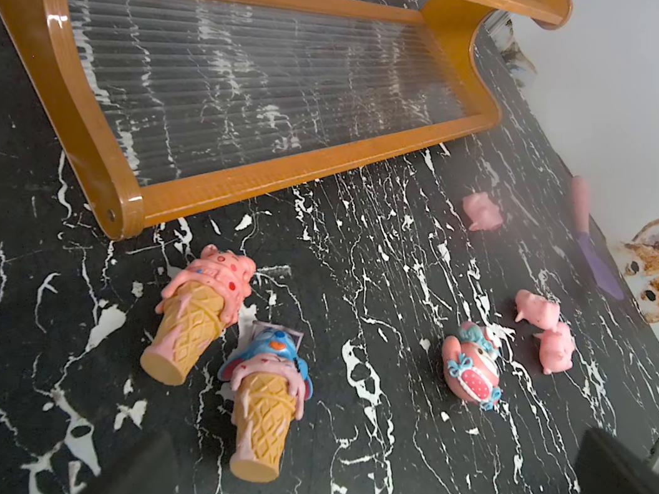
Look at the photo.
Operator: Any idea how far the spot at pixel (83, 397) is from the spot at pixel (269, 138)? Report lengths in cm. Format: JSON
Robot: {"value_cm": 20.0}
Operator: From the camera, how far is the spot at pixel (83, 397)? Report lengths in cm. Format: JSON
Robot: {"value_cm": 21.1}
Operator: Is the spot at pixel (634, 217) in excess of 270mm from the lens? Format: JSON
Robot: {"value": true}
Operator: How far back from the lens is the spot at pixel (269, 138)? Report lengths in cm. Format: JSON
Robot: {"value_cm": 33.3}
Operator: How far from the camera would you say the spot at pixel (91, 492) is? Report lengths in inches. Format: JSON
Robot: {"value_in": 3.3}
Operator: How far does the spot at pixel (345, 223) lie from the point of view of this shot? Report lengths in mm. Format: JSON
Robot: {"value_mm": 345}
